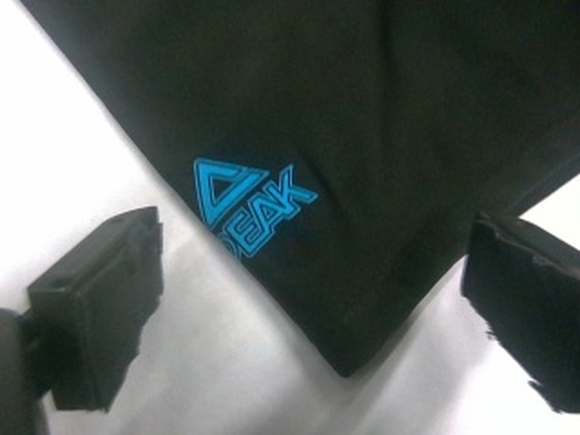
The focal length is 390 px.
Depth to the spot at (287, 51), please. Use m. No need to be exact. 0.13 m.
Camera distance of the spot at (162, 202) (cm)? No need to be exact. 11 cm.
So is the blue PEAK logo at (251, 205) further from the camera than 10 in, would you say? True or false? False.
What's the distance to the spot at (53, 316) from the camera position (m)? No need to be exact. 0.06 m.
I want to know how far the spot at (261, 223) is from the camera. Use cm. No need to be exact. 11 cm.
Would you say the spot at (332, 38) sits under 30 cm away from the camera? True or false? True.
